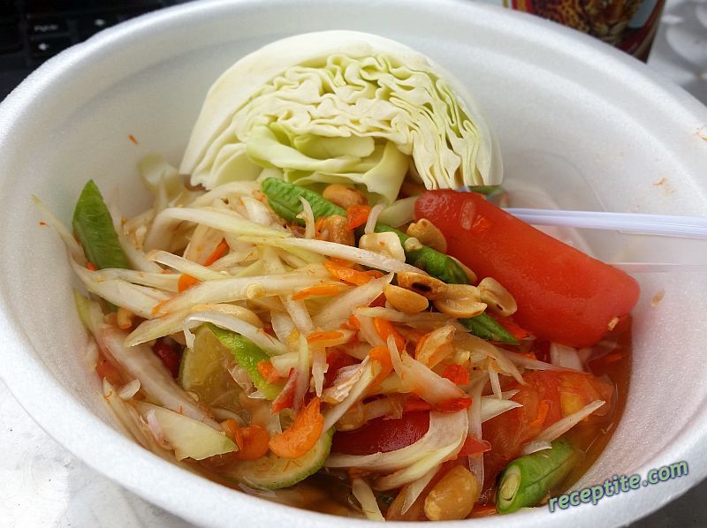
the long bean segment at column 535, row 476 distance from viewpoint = 234 millimetres
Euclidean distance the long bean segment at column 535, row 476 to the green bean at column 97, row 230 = 125 millimetres
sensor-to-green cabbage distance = 275 millimetres
